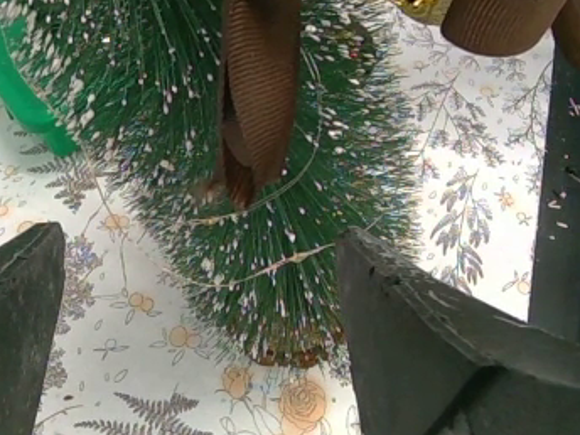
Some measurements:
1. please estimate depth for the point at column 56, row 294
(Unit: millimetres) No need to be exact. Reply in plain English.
The camera is 142 mm from the point at column 56, row 294.
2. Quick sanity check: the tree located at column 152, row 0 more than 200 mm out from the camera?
no
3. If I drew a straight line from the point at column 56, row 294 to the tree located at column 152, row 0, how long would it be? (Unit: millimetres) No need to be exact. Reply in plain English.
Around 67 mm, point to point.
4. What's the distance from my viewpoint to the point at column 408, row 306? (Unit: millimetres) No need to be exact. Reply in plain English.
About 103 mm from the camera.
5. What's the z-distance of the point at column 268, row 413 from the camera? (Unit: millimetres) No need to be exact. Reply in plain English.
Around 385 mm.
